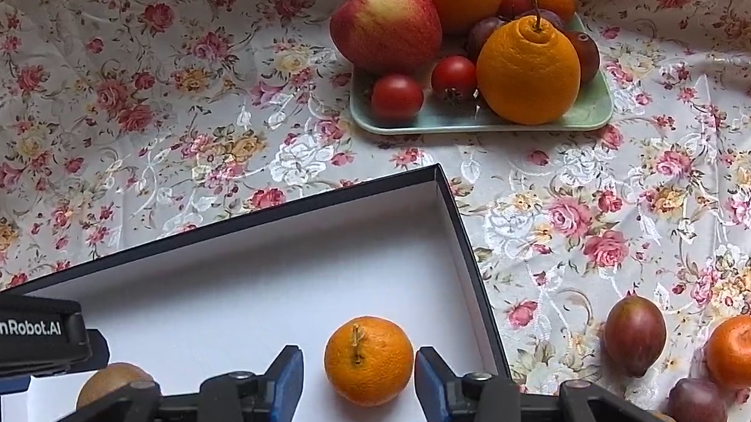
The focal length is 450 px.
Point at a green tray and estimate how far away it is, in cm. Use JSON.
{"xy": [590, 113], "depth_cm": 27.7}
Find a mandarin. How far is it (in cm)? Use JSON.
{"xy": [370, 357], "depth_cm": 19.5}
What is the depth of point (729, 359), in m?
0.172
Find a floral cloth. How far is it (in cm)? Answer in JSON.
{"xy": [101, 61], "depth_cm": 30.0}
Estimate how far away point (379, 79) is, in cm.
30.7
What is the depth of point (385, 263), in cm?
25.1
